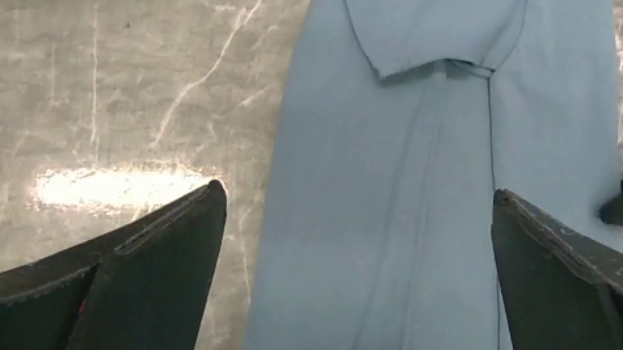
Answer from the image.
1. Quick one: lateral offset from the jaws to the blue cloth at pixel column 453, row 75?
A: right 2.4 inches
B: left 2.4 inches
A
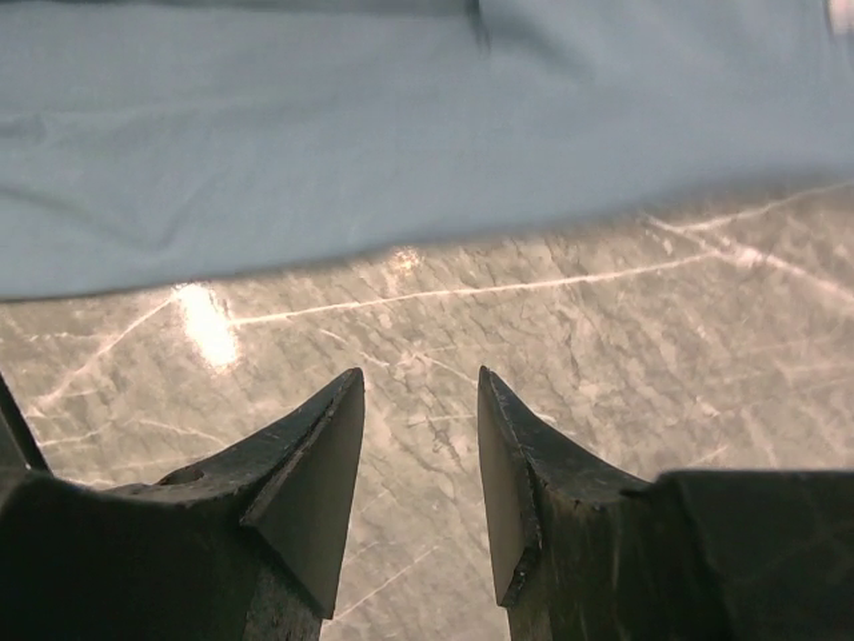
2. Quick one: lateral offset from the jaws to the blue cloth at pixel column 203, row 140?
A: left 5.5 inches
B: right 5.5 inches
A
